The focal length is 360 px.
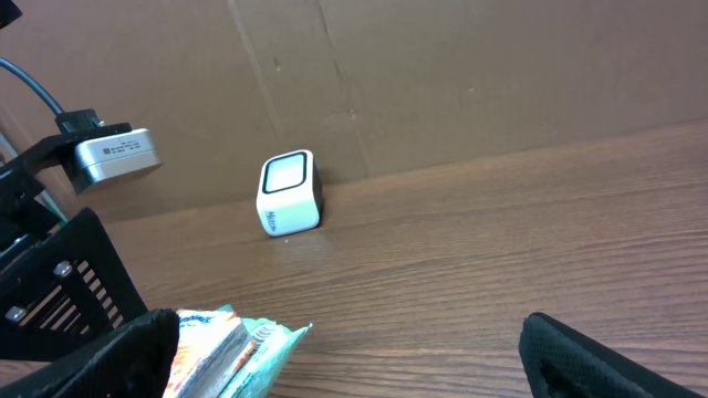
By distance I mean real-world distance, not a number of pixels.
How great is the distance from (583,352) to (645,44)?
0.578m

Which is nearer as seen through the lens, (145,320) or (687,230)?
(145,320)

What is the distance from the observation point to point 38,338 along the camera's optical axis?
0.476 feet

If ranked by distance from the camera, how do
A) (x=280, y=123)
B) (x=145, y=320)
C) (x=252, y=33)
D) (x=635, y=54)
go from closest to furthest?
(x=145, y=320)
(x=635, y=54)
(x=252, y=33)
(x=280, y=123)

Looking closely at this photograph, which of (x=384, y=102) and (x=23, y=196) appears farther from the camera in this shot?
(x=384, y=102)

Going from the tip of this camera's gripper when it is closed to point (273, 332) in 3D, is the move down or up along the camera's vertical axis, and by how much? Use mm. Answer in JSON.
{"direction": "down", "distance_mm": 48}

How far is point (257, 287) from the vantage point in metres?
0.446

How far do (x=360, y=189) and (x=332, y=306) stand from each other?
10.90 inches

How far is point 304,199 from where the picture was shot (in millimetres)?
517

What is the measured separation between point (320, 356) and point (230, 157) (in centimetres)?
48.6

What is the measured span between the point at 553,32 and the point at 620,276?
34.9cm

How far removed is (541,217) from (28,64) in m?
0.947

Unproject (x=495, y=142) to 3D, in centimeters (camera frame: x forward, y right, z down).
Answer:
(57.5, 23.1, -8.9)

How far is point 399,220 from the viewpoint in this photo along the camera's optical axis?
491 millimetres

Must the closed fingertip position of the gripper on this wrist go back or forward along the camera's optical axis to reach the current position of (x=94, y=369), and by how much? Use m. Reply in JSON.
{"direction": "back", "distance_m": 0.029}

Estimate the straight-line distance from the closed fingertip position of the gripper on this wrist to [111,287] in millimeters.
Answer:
129

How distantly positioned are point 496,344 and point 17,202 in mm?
311

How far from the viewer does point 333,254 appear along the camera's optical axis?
0.463 meters

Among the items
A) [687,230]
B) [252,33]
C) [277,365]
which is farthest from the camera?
[252,33]

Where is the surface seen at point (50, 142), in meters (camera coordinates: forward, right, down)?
(0.186, -0.157, -0.029)

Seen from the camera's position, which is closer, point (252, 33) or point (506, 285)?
point (506, 285)

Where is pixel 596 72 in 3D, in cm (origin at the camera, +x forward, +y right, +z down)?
(49.8, 34.5, -17.5)

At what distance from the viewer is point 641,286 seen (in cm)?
29.1

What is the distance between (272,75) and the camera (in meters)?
0.603

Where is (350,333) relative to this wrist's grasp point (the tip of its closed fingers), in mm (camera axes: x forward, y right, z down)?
(242, 0, 93)

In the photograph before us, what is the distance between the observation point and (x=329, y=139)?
638 millimetres

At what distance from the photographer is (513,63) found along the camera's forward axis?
0.515 meters
